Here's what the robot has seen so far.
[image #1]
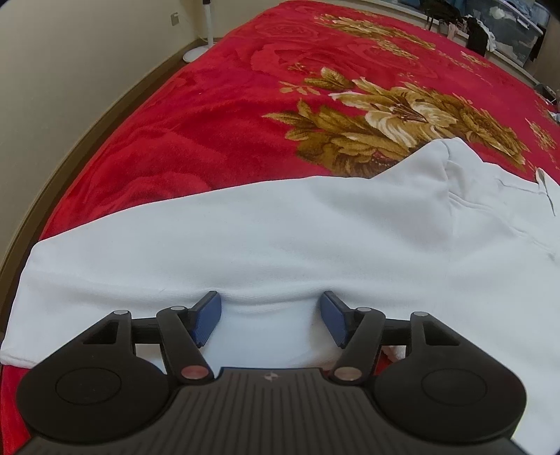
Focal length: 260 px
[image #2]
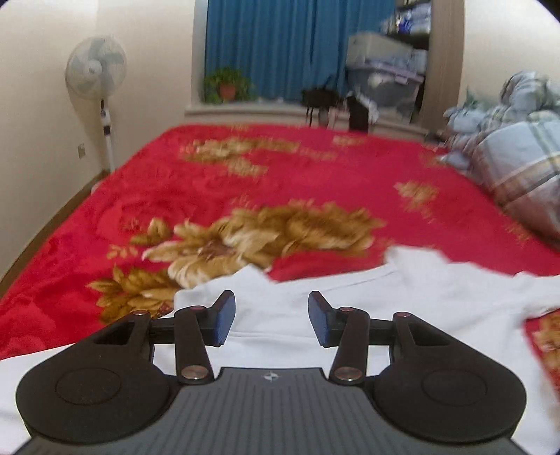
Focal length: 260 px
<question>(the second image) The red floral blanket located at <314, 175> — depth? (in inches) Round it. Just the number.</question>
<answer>28</answer>
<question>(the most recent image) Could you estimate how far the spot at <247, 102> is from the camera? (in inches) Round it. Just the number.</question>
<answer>79</answer>
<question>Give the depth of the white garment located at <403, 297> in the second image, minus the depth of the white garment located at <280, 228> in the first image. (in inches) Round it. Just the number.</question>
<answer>5</answer>
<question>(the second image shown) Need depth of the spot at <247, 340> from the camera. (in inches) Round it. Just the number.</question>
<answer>10</answer>
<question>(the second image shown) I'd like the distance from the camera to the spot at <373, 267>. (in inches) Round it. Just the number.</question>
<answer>15</answer>
